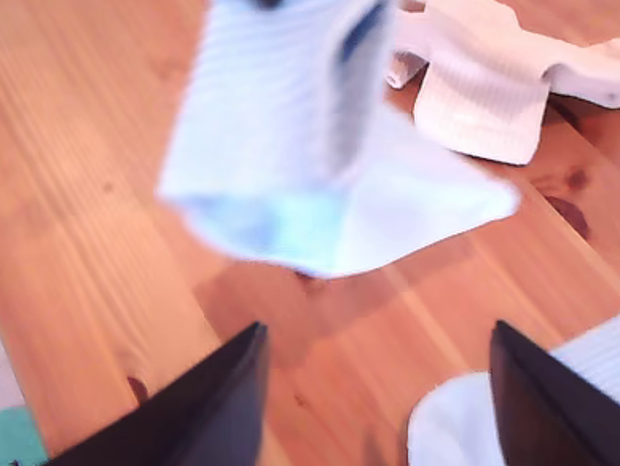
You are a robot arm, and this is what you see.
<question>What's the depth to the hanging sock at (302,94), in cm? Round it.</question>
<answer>It's roughly 16 cm from the lens.</answer>
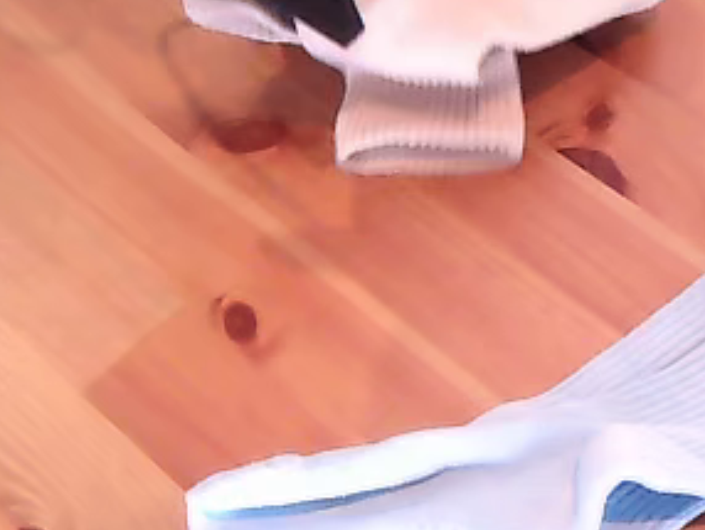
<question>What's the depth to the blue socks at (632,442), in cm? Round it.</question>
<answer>It's roughly 30 cm from the lens.</answer>
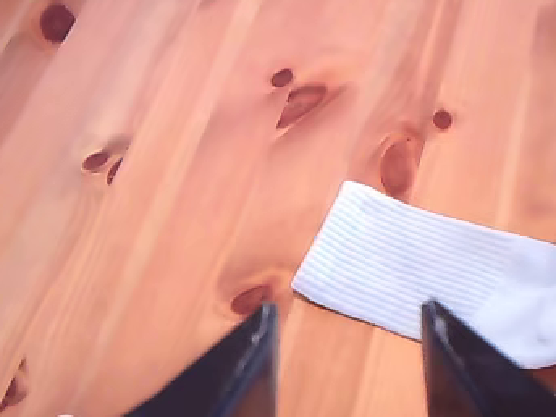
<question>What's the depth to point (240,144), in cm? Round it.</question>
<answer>It's roughly 45 cm from the lens.</answer>
